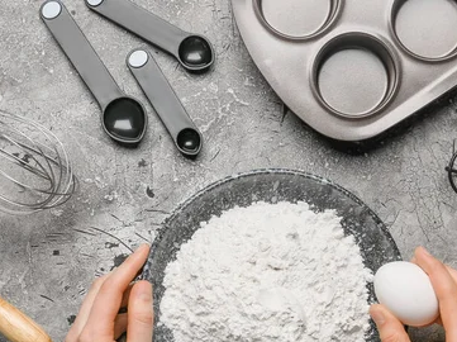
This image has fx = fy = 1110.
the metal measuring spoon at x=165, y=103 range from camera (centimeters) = 91
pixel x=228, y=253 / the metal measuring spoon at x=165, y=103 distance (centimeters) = 16
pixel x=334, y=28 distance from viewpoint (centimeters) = 89
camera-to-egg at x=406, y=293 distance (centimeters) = 80
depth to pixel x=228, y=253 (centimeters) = 82
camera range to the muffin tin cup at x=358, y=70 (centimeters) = 91
